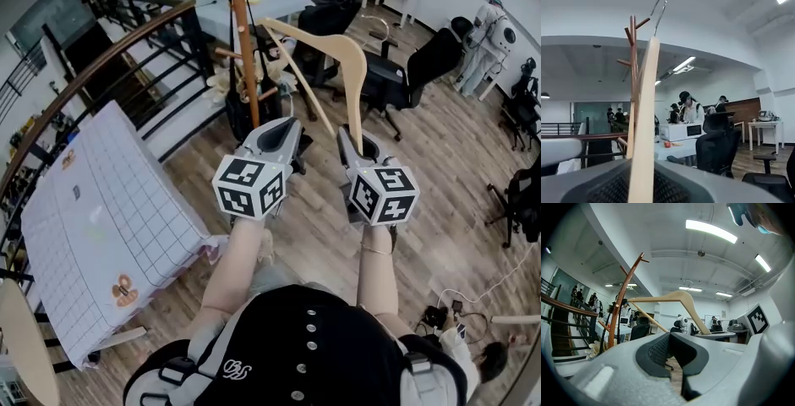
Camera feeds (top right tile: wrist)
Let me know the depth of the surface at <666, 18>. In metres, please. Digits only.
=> 1.72
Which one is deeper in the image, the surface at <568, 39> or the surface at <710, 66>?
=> surface at <710, 66>
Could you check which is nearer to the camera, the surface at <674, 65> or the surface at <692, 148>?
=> surface at <692, 148>
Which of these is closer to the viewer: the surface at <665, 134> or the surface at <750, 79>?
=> surface at <665, 134>
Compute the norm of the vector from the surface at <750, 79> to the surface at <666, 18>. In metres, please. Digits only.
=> 3.20
